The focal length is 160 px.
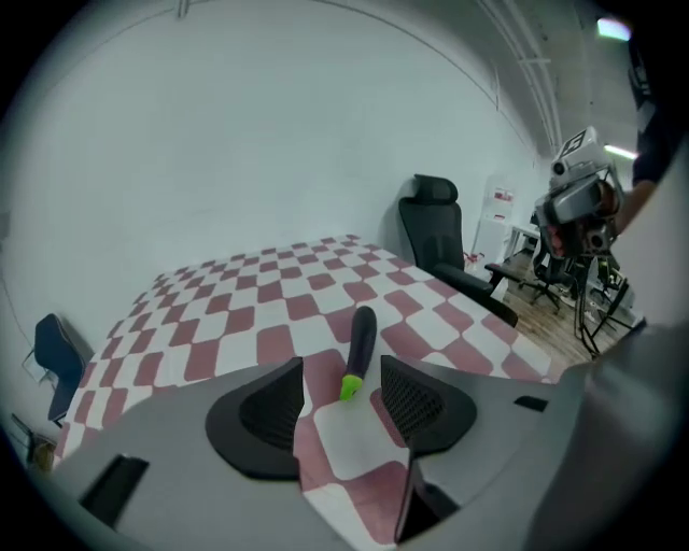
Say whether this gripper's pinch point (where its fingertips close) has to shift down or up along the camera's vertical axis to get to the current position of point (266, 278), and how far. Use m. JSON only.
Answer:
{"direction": "up", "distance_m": 0.046}

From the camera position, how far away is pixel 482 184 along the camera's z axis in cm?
119.5

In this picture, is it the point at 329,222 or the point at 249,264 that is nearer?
the point at 249,264

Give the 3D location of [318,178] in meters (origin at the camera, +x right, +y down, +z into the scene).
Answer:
(-0.118, -0.442, 0.663)

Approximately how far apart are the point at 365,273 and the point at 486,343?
0.344m

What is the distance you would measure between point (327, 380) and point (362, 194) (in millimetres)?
820

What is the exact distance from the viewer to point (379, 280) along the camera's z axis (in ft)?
1.460

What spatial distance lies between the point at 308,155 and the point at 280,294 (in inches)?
23.74

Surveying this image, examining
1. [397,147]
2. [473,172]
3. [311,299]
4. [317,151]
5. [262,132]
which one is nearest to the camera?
[311,299]

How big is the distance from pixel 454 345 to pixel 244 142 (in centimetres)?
90.7

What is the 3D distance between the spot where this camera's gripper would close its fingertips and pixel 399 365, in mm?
42

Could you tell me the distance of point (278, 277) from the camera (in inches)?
18.65

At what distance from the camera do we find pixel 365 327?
23.4 centimetres

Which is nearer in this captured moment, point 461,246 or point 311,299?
point 311,299

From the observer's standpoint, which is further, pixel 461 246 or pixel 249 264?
pixel 461 246

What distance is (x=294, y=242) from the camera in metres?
0.755

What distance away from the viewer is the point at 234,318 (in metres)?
0.312

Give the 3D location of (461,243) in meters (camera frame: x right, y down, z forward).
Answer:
(0.794, -0.219, 0.955)

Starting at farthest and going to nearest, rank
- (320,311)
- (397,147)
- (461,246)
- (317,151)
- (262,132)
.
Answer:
(461,246) > (397,147) > (317,151) > (262,132) > (320,311)

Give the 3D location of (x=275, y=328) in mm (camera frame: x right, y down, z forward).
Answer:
(-134, 103, 292)

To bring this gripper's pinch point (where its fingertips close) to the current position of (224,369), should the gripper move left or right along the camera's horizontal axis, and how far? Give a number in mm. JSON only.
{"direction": "left", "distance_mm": 201}

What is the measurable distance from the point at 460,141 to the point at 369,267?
1327 millimetres

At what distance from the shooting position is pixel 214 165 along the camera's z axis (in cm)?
46.3

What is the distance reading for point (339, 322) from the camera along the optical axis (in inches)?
12.11

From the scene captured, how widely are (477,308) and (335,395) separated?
365 mm

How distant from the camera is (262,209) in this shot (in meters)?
0.628

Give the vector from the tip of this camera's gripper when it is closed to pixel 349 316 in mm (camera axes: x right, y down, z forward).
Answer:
(2, 30, 212)
